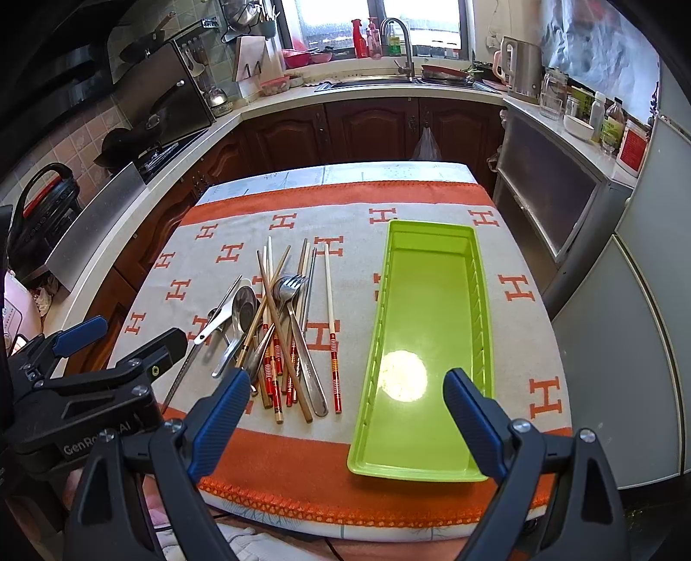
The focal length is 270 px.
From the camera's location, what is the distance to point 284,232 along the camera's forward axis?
16.71 inches

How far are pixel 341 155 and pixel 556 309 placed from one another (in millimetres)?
1013

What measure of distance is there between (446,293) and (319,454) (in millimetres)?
235

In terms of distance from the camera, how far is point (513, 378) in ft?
0.773

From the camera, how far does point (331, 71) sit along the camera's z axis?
3.449 feet

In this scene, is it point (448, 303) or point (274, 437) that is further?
point (448, 303)

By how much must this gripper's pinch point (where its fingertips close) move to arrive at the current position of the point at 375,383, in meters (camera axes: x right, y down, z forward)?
(0.027, 0.049, 0.121)

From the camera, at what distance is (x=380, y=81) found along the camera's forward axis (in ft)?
2.986

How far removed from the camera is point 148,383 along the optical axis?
80mm

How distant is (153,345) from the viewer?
0.112 m

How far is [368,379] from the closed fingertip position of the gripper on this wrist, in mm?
102

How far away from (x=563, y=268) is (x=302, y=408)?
0.770 metres

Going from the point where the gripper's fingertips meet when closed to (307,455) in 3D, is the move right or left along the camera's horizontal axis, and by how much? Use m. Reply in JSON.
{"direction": "left", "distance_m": 0.039}

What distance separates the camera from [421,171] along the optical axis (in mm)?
508

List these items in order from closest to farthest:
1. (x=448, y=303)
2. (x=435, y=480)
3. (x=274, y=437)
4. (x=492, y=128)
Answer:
(x=435, y=480), (x=274, y=437), (x=448, y=303), (x=492, y=128)

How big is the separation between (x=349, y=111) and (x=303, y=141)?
0.229 meters

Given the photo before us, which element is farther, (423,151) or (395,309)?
(423,151)

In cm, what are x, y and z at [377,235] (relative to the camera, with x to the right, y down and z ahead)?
(4.7, -9.3, 39.1)

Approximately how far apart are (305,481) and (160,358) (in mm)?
184

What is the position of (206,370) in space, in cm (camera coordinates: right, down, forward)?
(-17.7, 9.2, 29.1)

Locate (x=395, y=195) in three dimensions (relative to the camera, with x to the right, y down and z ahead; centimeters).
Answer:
(8.9, -18.4, 45.0)

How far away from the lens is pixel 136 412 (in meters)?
0.070

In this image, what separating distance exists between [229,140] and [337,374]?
0.964 m

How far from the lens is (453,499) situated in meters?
0.175

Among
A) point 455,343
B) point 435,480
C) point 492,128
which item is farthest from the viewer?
point 492,128

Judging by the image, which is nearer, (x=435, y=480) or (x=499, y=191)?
(x=435, y=480)

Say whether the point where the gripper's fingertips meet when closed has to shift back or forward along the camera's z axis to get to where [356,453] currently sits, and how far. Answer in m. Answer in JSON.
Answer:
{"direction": "forward", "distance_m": 0.065}
